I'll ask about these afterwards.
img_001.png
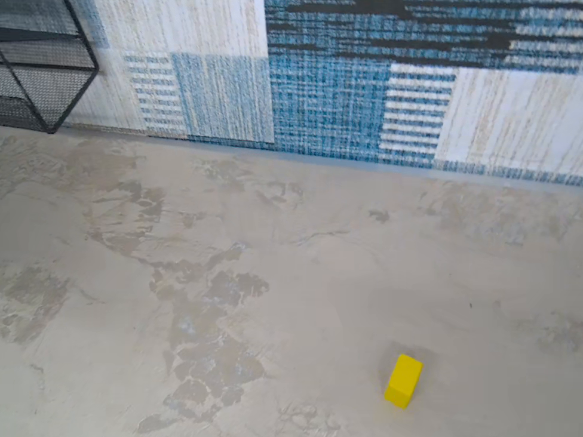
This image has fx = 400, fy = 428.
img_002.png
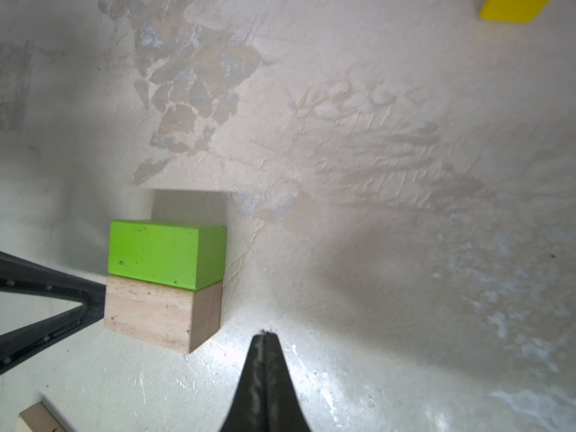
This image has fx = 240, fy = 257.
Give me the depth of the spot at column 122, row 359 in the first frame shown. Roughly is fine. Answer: Approximately 364 millimeters
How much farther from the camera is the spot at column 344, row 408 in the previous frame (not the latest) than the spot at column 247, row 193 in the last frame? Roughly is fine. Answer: 186 millimeters
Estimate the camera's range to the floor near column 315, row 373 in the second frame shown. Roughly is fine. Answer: Approximately 131 millimeters
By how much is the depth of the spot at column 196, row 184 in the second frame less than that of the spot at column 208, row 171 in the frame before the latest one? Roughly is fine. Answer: 377 millimeters
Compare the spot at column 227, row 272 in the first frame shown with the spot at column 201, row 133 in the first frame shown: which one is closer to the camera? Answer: The spot at column 227, row 272 in the first frame shown
